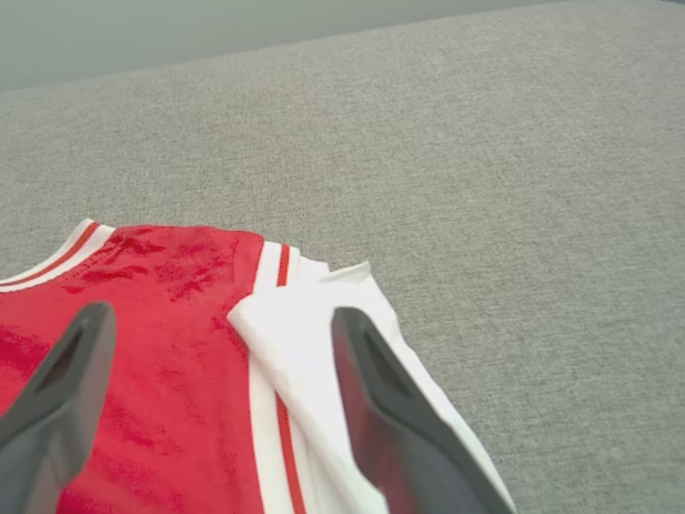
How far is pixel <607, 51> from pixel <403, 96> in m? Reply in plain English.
Between pixel <607, 51> and pixel <403, 96>, the distance is 0.130 m.
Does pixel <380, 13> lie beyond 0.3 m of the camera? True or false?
True.
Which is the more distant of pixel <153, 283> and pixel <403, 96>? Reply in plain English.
Of pixel <153, 283> and pixel <403, 96>, the camera is farther from pixel <403, 96>.
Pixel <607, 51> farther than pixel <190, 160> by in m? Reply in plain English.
The distance from the camera to pixel <607, 51> exceeds that to pixel <190, 160> by 0.087 m.
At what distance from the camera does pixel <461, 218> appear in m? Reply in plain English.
Pixel <461, 218> sits 0.251 m from the camera.
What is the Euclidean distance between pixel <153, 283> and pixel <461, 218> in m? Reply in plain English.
The distance of pixel <153, 283> from pixel <461, 218> is about 0.133 m.
